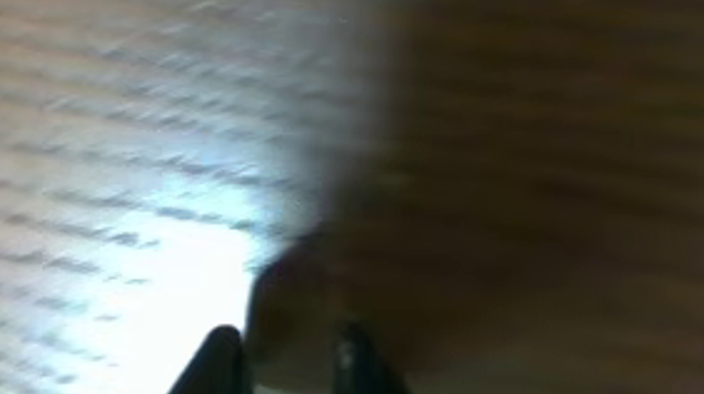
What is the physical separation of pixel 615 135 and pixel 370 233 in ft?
0.10

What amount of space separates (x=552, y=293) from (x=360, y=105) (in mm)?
30

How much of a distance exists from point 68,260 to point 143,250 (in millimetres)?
11

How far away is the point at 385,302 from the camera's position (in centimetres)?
9.8

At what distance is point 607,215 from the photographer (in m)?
0.09

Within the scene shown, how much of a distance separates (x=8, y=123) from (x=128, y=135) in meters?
0.02

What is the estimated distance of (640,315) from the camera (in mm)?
94

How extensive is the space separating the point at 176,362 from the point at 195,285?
1.1cm

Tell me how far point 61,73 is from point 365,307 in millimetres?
47

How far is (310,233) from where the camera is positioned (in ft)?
0.32

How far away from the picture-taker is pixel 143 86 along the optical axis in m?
0.10

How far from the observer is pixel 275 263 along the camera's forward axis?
0.324ft

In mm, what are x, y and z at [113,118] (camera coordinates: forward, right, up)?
(97, -29, 10)

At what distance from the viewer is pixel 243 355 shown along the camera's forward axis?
0.310 ft

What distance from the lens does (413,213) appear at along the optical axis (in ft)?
0.31

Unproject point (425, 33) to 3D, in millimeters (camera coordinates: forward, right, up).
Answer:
(89, 8, 18)

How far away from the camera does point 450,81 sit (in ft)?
0.30

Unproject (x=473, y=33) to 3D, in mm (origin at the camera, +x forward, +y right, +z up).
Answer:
(89, 13, 18)
